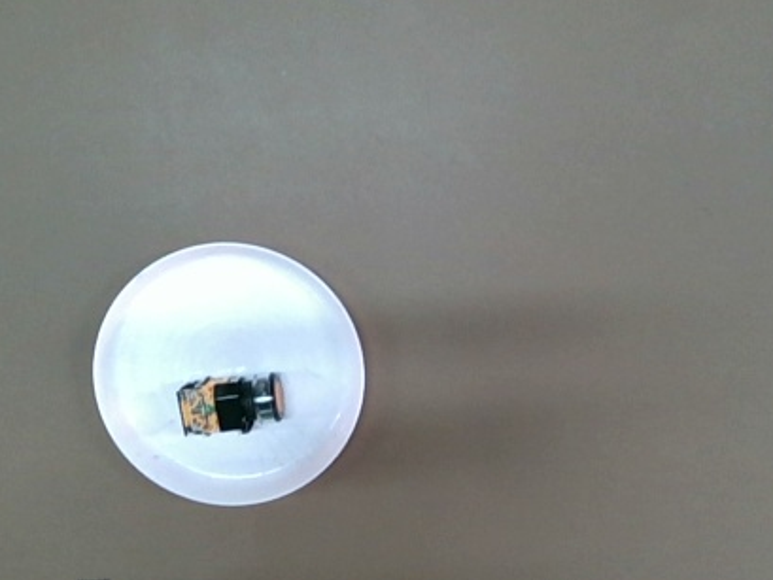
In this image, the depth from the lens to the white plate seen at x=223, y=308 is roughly 0.509m.
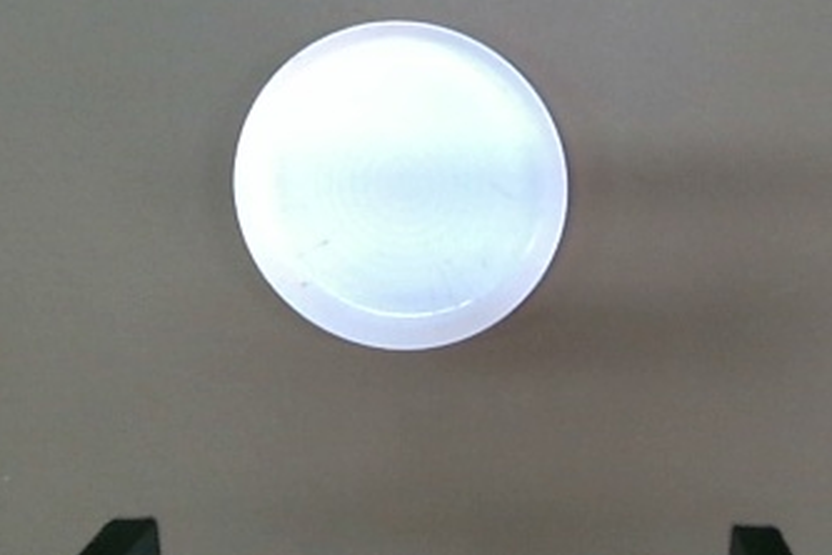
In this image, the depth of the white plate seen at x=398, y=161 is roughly 0.548m.
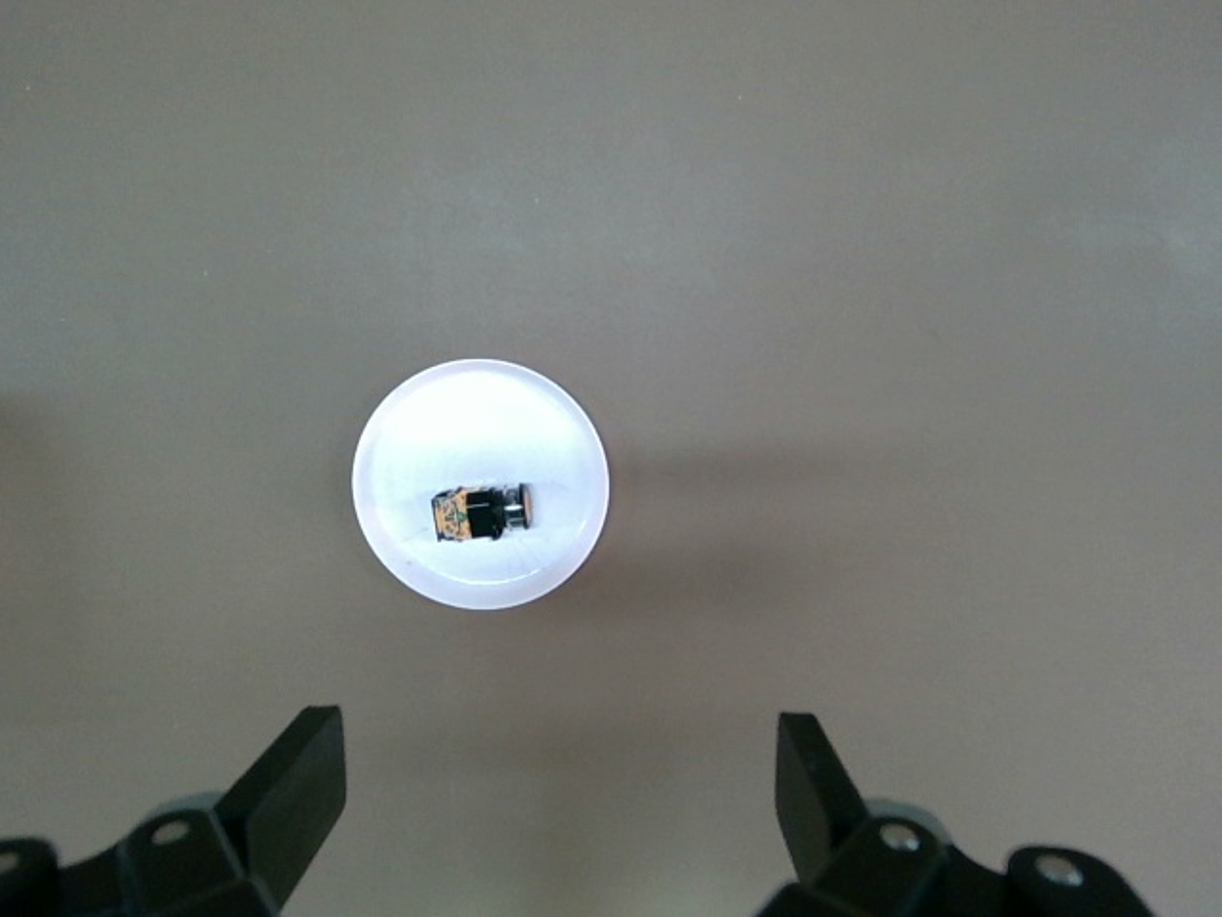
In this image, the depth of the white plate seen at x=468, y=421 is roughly 0.543m.
